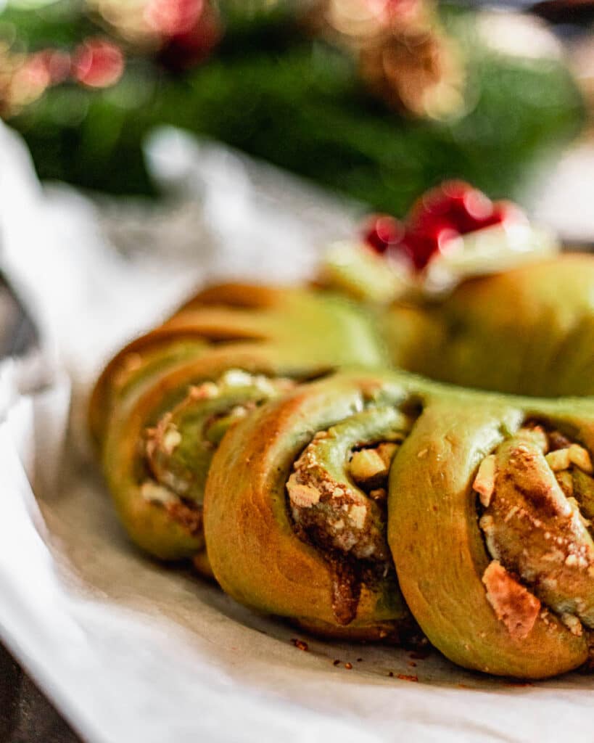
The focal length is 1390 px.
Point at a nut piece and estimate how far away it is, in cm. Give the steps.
Position in the image: (510, 600)
Endpoints: (489, 564), (529, 633)
Size in pixels = √((529 − 489)² + (633 − 564)²) = 80 px
Actual size ≈ 1.6 cm
Depth = focal length × actual size / size in pixels = 1390 × 1.6 / 80 = 27.8 cm
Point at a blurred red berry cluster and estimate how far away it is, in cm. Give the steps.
Position in the image: (438, 222)
Endpoints: (367, 243), (510, 202)
Size in pixels = √((510 − 367)² + (243 − 202)²) = 149 px
Actual size ≈ 4.5 cm
Depth = focal length × actual size / size in pixels = 1390 × 4.5 / 149 = 42.0 cm
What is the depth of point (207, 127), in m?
0.585
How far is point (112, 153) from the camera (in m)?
0.555
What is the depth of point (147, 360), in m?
0.354
